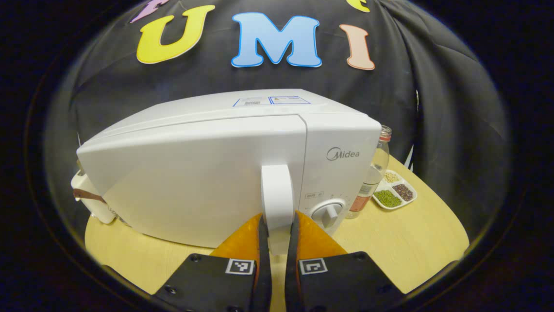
Question: the depth at the point at (282, 130)? I need it in millimetres.
Answer: 100 millimeters.

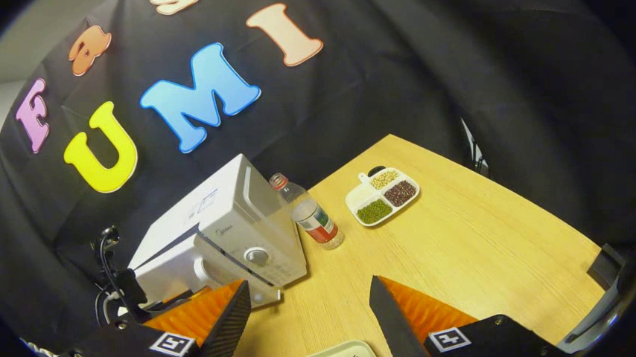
Question: the depth at the point at (247, 88)? I need it in millimetres.
Answer: 697 millimeters.

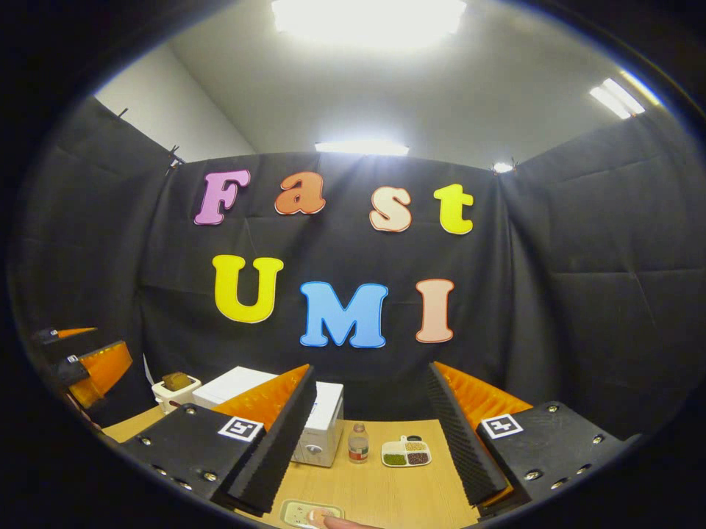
Question: the depth at the point at (405, 139)? I need it in millimetres.
Answer: 2213 millimeters.

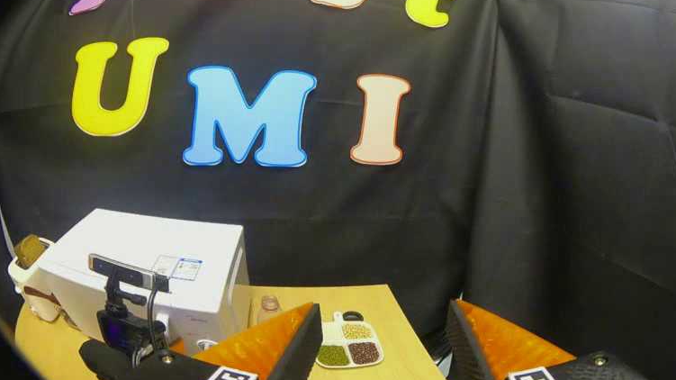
Question: the depth at the point at (319, 298)? I need it in millimetres.
Answer: 719 millimeters.

